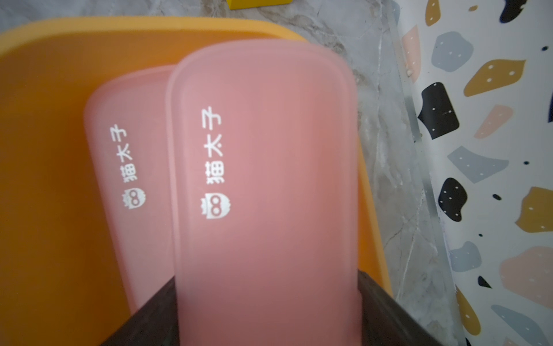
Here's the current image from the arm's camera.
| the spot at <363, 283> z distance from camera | 0.084 m |
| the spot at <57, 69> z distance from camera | 0.076 m |
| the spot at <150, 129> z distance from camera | 0.096 m |
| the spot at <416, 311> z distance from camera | 0.201 m |
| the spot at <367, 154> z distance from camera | 0.193 m |
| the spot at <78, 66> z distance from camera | 0.080 m |
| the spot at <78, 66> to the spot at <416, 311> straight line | 0.314 m |
